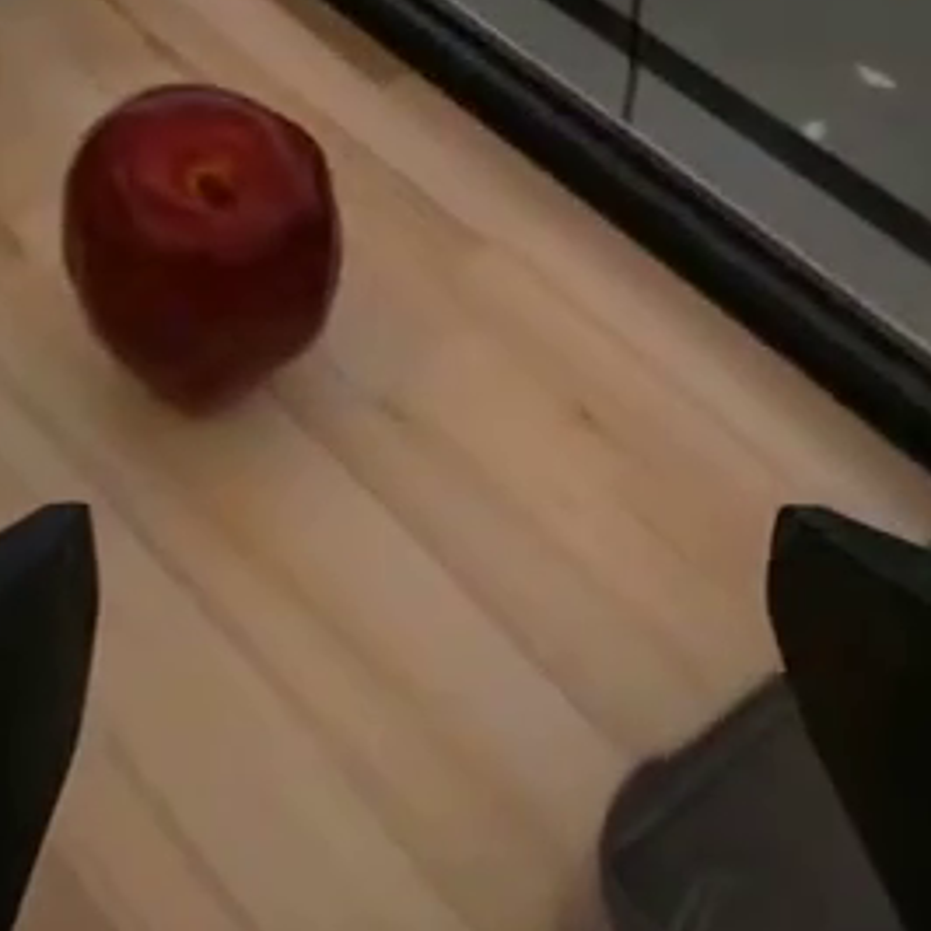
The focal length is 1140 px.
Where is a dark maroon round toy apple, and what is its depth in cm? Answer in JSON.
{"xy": [201, 204], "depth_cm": 26.9}
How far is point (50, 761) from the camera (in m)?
0.092
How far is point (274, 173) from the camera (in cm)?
27.4
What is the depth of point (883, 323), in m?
0.339
